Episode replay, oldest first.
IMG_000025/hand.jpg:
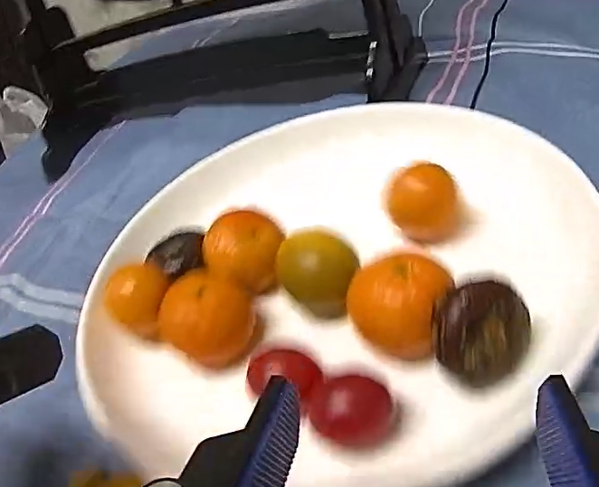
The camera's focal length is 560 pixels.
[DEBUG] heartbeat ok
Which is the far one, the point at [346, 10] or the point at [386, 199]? the point at [346, 10]
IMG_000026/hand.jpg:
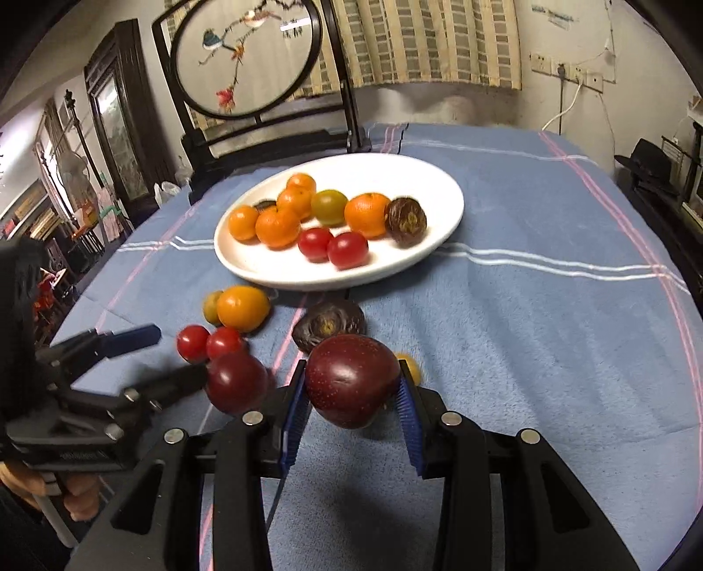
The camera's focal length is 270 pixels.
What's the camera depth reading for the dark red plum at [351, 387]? 9.3 cm
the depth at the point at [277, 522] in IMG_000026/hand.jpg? 10.4 cm
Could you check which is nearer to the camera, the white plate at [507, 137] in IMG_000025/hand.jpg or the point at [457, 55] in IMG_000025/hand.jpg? the white plate at [507, 137] in IMG_000025/hand.jpg
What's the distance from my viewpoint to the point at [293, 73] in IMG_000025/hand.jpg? 43.0 cm
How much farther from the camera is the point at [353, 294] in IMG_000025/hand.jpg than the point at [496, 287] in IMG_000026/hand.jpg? 3.9 cm
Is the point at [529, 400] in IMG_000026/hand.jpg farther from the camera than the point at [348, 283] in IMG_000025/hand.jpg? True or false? false
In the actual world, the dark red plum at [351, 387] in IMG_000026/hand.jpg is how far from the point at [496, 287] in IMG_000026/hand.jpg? 14.7 cm
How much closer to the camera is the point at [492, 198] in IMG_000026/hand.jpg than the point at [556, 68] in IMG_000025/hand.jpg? 10.8 cm
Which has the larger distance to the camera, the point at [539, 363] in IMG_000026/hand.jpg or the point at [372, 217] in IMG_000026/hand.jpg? the point at [372, 217] in IMG_000026/hand.jpg
